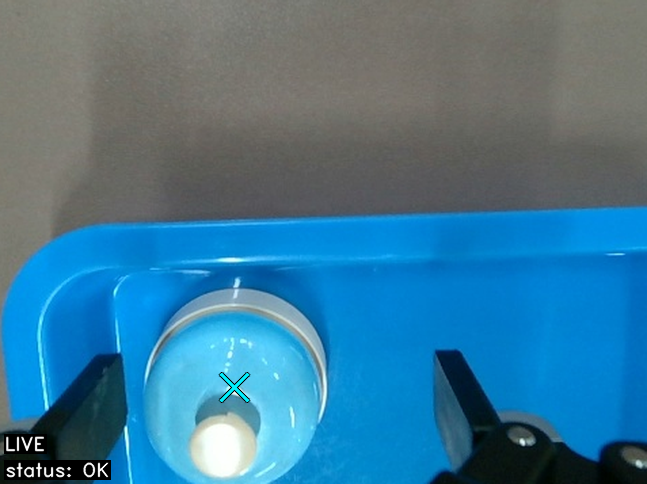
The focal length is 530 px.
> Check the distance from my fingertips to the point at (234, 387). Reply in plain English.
The fingertips are 1.6 cm from the point at (234, 387).
